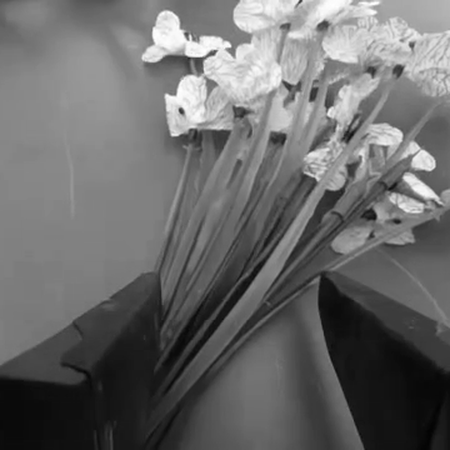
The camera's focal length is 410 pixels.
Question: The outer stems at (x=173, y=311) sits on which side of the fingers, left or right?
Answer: left

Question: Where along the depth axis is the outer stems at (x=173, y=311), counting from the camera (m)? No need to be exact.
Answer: 0.12 metres

